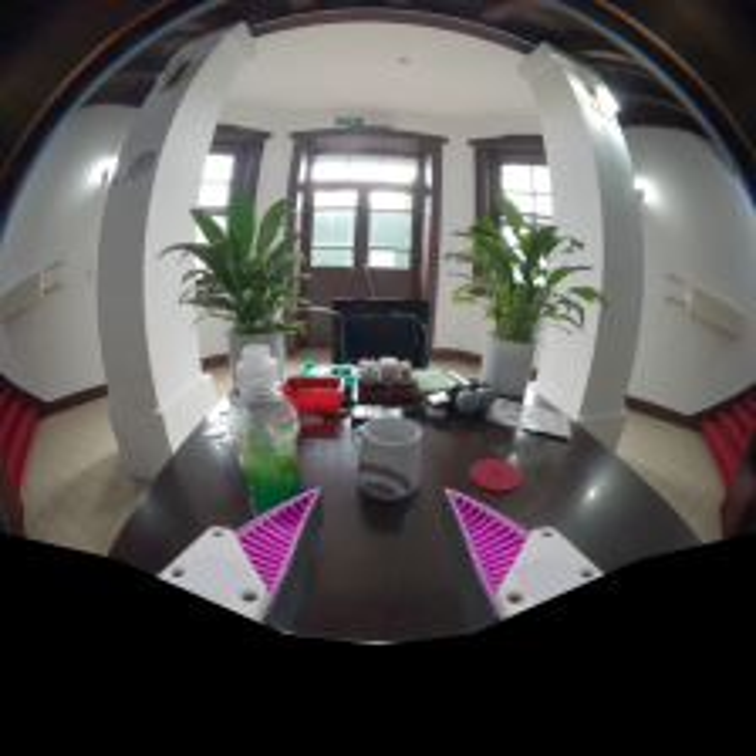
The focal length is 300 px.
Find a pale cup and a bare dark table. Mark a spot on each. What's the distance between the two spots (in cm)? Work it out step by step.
Pale cup: pixel (393, 457), depth ≈ 37.6 cm
Bare dark table: pixel (389, 582), depth ≈ 26.2 cm
Gap across the image ≈ 11.7 cm
Depth gap = 37.6 - 26.2 = 11.4 cm
Straight-line distance = √(gap across the image² + depth gap²) = √(11.7² + 11.4²) = 16.3 cm
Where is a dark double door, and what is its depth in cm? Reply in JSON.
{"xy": [362, 231], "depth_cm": 360.5}
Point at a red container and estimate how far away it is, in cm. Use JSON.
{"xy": [318, 396], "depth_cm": 62.2}
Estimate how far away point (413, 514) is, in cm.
36.9
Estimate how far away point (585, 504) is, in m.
0.349
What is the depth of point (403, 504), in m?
0.388
